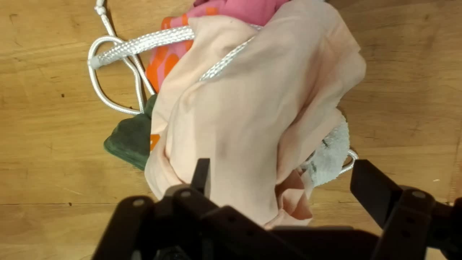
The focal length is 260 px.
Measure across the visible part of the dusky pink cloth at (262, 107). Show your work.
True span ≈ 15.5 cm
Edges: (169, 73), (328, 132)
Span in pixels = √((328 - 169)² + (132 - 73)²) = 170 px
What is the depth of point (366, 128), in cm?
30.7
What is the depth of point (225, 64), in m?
0.210
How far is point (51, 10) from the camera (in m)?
0.310
